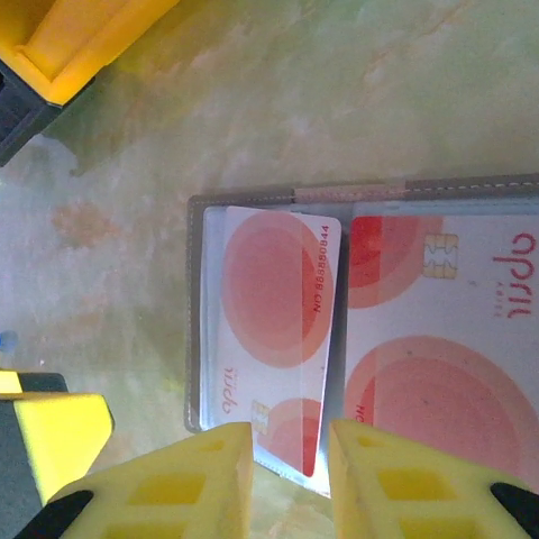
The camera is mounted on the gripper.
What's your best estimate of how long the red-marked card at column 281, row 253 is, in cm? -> 8 centimeters
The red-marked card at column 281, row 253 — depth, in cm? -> 15 centimeters
